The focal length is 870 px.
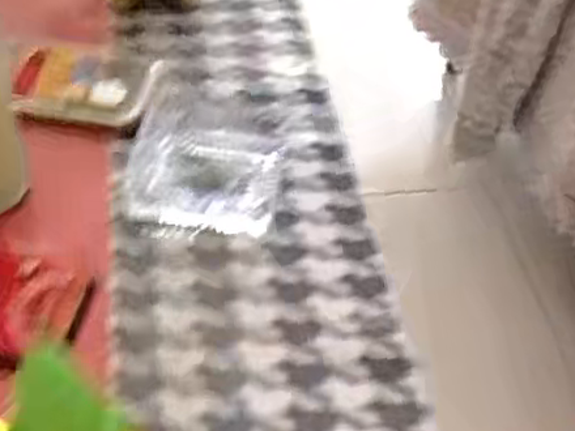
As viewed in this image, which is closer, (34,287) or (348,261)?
(34,287)

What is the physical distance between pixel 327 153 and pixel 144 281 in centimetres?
17.4

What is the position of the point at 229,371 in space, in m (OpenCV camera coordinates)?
(-0.033, 0.089, 0.490)

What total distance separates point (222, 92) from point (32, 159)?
149 mm

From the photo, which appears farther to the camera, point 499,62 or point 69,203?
point 499,62

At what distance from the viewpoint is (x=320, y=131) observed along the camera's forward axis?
643 mm

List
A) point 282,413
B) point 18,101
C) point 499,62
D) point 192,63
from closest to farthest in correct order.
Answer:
point 282,413
point 18,101
point 192,63
point 499,62

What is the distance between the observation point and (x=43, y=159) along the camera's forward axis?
24.59 inches

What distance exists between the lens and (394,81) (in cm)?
148.1

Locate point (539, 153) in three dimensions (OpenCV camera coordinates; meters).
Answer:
(0.323, -0.078, 1.153)

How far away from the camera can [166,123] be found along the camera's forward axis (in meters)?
0.626

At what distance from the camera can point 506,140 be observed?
1153mm

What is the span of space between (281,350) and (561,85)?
27.49 inches

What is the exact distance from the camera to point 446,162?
1227 mm

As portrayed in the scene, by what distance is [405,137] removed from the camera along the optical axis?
1592 millimetres

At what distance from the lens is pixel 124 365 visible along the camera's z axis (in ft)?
1.594

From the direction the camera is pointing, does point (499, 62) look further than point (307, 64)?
Yes

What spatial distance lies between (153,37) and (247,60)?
0.077m

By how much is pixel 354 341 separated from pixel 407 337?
0.032 m

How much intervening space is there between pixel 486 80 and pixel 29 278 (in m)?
0.757

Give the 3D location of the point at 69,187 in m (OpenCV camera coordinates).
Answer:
(-0.162, -0.021, 0.640)

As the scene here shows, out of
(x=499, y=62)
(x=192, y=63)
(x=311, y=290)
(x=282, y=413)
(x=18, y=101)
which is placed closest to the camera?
(x=282, y=413)

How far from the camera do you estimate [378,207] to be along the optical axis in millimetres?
1261
